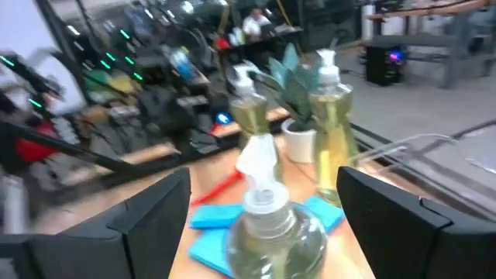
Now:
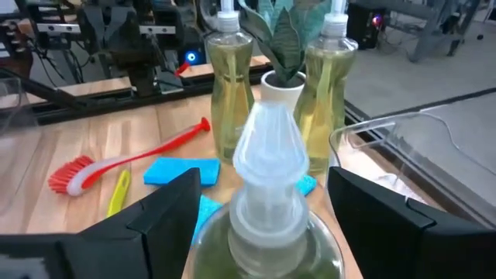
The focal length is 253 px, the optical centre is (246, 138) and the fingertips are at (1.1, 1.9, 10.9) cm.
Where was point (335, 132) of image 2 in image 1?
[350, 161]
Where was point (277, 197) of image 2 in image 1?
[265, 183]
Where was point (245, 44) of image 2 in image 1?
[260, 102]
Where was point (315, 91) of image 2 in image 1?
[324, 129]
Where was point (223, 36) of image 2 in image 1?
[242, 98]
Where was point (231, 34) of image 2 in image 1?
[248, 96]
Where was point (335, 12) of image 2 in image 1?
[325, 65]
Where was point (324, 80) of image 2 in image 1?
[330, 119]
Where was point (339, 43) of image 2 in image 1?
[335, 88]
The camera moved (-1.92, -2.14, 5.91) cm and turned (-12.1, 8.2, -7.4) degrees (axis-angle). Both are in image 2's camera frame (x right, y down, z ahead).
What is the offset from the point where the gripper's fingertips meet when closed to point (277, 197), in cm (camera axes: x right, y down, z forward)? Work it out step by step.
In image 1: (265, 183)
Lens distortion: small
Without the rotation = (265, 183) rotated by (12.1, -8.2, 7.4) degrees = (226, 129)
Parallax in y = 129 − 197 = -68 px
Pixels from centre = 129 − 138 = -9 px
Depth = (focal length × move down − pixels from centre × move ahead) / parallax = (253 × (-2.14) − (-9) × 5.91) / (-68) = (-541.42 − (-53.19)) / (-68) = -488.23 / (-68) = 7.2 cm
Right of the camera = (x − centre x) × depth / focal length = (277 − 246) × 7.2 / 253 = 0.9 cm
Down from the camera = (y − centre y) × depth / focal length = (197 − 138) × 7.2 / 253 = 1.7 cm
Offset = (right, down, depth) − fingertips = (0.9, 1.7, 7.2) − (1.1, 1.9, 10.9) = (-0.2, -0.2, -3.7) cm
Would closing now pinch that exact spot? maybe
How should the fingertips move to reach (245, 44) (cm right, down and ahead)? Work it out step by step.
In image 1: (260, 102)
Lens distortion: small
Without the rotation = (260, 102) rotated by (12.1, -8.2, 7.4) degrees = (232, 45)
Parallax in x = 232 − 245 = -13 px
Pixels from centre = 232 − 246 = -14 px
Depth = (focal length × move right − pixels from centre × move ahead) / parallax = (253 × (-1.92) − (-14) × 5.91) / (-13) = (-485.76 − (-82.74)) / (-13) = -403.02 / (-13) = 31.0 cm
Right of the camera = (x − centre x) × depth / focal length = (245 − 246) × 31.0 / 253 = -0.1 cm
Down from the camera = (y − centre y) × depth / focal length = (44 − 138) × 31.0 / 253 = -11.5 cm
Offset = (right, down, depth) − fingertips = (-0.1, -11.5, 31.0) − (1.1, 1.9, 10.9) = (-1.2, -13.4, 20.1) cm
Would closing now pinch that exact spot? no
